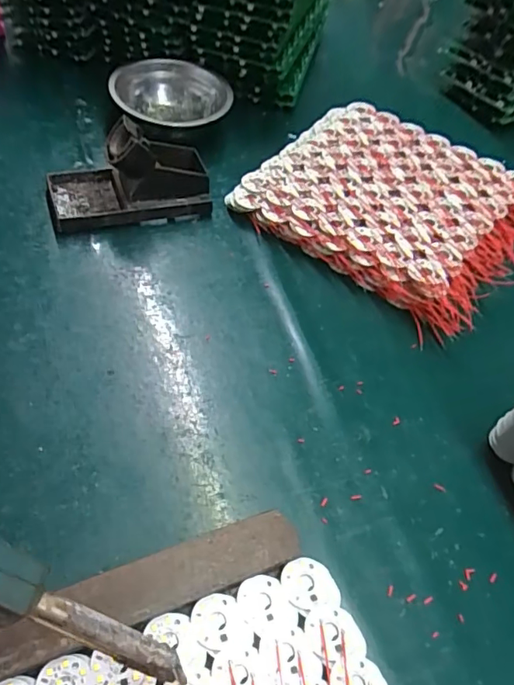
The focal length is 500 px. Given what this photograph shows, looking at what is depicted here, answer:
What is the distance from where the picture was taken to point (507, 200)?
21.87 inches

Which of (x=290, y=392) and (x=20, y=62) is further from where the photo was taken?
(x=20, y=62)

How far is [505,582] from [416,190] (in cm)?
36.9

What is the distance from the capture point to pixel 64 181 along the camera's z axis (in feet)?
1.619

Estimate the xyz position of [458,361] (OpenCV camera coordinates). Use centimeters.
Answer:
(16.8, 2.2, 46.0)

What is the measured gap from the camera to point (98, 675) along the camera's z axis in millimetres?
247

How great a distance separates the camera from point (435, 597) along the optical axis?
12.96 inches

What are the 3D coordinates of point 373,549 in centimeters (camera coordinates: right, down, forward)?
(7.9, 14.5, 34.3)

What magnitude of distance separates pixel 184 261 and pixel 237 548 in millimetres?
268

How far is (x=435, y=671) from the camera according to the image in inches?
11.78

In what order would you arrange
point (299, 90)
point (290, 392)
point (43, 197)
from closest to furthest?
point (290, 392) → point (43, 197) → point (299, 90)

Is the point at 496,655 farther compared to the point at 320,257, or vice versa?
the point at 320,257

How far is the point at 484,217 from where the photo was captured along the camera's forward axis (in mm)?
530

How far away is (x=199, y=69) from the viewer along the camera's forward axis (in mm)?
611

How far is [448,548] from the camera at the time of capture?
352 millimetres

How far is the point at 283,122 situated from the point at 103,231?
277 mm

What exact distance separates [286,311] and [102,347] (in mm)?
163

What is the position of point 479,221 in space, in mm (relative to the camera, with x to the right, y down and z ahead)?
(201, -105, 526)

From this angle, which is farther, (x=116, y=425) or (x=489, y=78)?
(x=489, y=78)

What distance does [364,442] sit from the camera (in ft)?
1.290

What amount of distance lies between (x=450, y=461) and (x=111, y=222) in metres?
0.356

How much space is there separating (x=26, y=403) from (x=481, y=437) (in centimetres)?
35.0

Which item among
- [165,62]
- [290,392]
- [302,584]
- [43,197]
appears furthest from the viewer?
[165,62]
